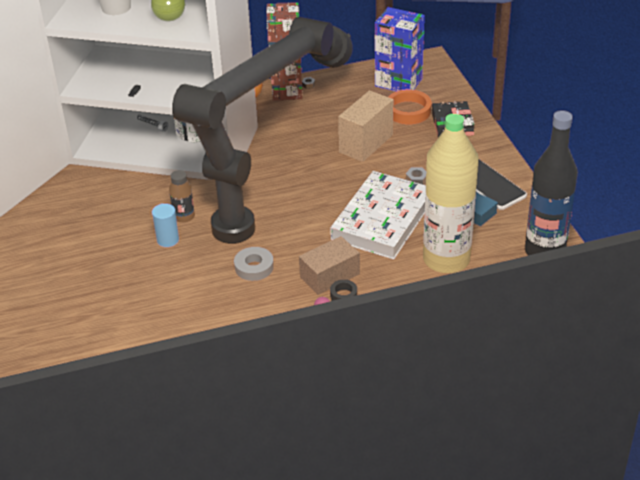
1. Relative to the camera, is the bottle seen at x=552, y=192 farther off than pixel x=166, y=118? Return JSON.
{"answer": false}
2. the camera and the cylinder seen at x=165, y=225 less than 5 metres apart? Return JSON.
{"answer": true}
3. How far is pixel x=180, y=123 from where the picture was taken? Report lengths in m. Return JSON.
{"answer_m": 2.35}
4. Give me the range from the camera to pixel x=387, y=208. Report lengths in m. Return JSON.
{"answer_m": 2.17}
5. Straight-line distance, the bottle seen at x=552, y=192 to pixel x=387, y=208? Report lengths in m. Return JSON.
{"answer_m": 0.34}
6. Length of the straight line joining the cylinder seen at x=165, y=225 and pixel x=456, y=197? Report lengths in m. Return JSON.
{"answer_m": 0.55}
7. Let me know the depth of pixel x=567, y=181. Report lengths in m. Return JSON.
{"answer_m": 1.97}
